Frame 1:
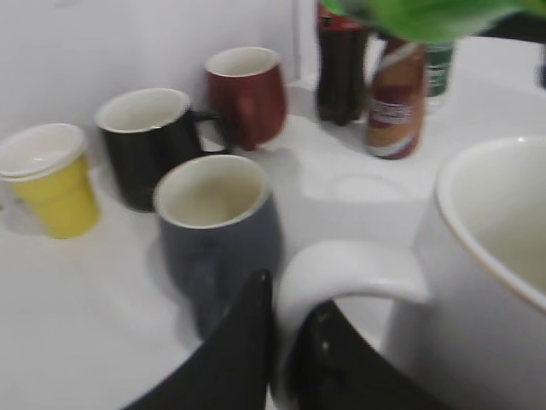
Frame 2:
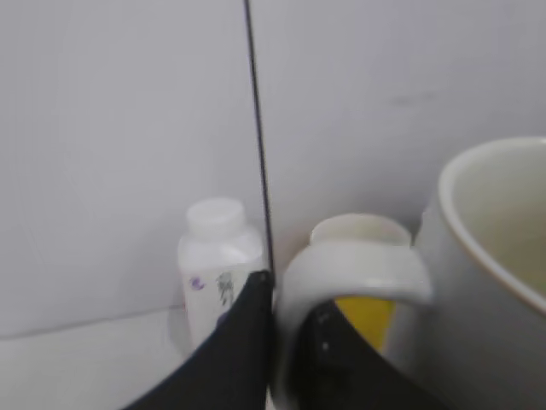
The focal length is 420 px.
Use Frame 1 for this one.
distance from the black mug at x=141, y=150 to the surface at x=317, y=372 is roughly 322mm
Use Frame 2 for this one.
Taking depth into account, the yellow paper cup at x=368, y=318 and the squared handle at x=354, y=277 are 229mm apart.
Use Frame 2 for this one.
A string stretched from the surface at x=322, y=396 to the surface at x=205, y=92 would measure 279mm.
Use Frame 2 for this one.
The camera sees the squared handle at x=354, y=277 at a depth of 93mm.
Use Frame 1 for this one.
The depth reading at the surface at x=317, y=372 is 71mm.
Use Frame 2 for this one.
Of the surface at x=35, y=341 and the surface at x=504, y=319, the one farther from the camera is the surface at x=35, y=341.
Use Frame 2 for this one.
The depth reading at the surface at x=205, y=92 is 316mm.
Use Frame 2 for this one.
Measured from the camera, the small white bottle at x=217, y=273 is 270mm away.
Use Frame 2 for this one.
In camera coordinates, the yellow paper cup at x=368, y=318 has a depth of 304mm.
